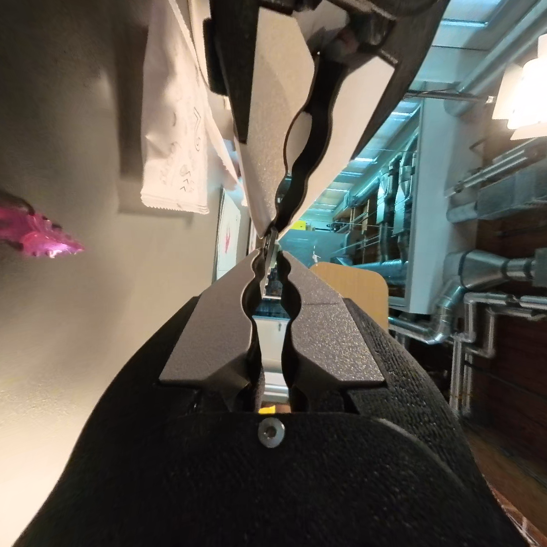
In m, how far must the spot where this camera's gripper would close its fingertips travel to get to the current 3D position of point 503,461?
3.43

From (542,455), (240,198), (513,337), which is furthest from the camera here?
(513,337)

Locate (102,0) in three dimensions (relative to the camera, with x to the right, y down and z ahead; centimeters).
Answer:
(-6.5, -10.4, 8.7)

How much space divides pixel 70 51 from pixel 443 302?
3.27m

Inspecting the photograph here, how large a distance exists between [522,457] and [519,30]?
3.92 m

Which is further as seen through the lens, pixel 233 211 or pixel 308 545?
pixel 233 211

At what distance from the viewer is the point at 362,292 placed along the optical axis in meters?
0.58

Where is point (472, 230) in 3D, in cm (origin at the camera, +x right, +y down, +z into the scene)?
(246.9, -53.5, 284.7)

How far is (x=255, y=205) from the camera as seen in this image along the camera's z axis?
12.7cm

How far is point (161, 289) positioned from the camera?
0.509 feet

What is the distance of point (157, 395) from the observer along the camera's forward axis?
61 millimetres

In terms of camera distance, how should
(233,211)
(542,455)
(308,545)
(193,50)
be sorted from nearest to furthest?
(308,545) < (193,50) < (233,211) < (542,455)

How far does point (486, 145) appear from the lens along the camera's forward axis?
2790 millimetres

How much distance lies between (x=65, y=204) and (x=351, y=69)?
0.12 metres

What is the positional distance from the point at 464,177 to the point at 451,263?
1.03 metres

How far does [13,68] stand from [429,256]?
343.7cm

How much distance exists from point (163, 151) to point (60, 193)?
57 millimetres

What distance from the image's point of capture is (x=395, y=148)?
441.6 centimetres

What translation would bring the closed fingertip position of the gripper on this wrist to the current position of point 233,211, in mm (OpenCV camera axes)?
(-59, -79, 190)

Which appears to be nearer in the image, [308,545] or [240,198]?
[308,545]

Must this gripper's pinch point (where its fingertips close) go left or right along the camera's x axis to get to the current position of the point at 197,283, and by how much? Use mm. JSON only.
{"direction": "left", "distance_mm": 74}

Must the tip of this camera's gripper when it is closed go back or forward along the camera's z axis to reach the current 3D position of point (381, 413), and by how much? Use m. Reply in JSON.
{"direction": "back", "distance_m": 0.096}

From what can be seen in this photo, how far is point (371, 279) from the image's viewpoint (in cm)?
59.4

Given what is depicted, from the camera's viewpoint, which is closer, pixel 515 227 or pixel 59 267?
pixel 59 267

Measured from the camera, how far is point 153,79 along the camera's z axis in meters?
0.11

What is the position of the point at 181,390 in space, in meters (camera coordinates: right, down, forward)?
(-0.025, 0.032, 0.063)

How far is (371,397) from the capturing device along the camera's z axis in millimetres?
60
